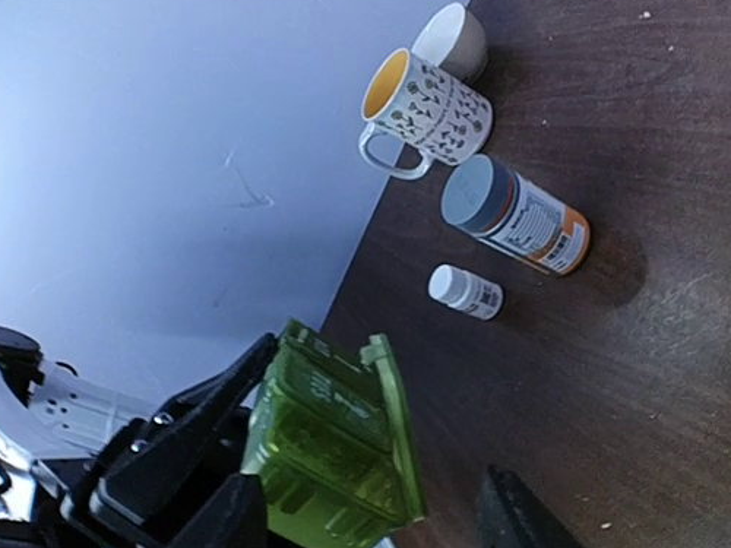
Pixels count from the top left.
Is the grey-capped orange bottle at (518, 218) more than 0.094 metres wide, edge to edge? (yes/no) no
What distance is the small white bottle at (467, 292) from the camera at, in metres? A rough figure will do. about 0.39 metres
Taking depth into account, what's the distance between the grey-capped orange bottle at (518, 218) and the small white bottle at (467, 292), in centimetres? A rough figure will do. about 10 centimetres
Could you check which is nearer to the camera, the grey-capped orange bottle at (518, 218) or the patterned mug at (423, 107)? the grey-capped orange bottle
